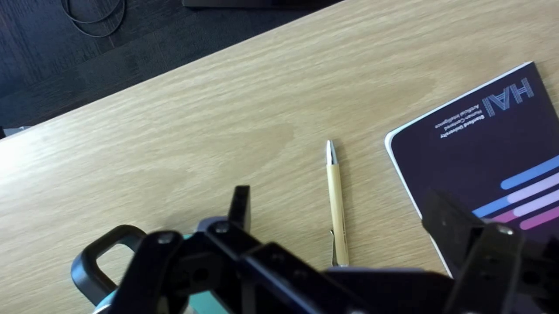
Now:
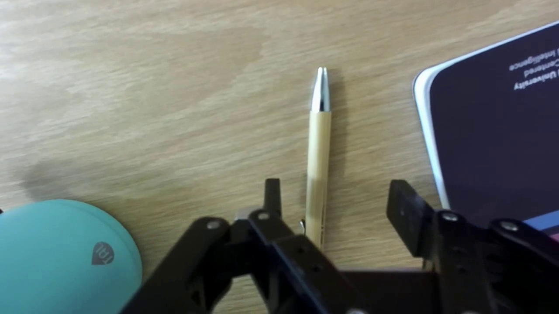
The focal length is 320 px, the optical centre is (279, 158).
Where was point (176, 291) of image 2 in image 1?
on the gripper
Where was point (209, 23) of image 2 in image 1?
[263, 124]
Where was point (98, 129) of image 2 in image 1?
[205, 190]
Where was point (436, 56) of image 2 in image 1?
[394, 124]
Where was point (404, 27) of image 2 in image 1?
[372, 111]
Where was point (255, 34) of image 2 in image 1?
[289, 126]
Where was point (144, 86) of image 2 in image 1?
[229, 162]
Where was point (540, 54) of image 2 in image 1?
[451, 117]
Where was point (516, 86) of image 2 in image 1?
[441, 136]
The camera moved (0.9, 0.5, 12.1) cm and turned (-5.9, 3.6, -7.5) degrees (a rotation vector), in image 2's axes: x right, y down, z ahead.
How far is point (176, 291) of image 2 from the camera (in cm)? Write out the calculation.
Match in image 1: it moves with the camera, so can't triangulate
Depth by eye ≈ 8.4 cm
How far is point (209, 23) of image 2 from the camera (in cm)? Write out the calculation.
Match in image 1: (263, 124)
Lens distortion: small
With the camera's turn undone = (263, 124) rotated by (5.9, -3.6, 7.5) degrees = (249, 87)
Disparity in y = 87 - 23 = 64 px
Pixels from centre = 87 - 158 = -71 px
Depth = (focal length * move down - pixels from centre * move ahead) / disparity = (320 * 0.5 - (-71) * 12.1) / 64 = (160 - (-859.1)) / 64 = 1019.1 / 64 = 15.9 cm
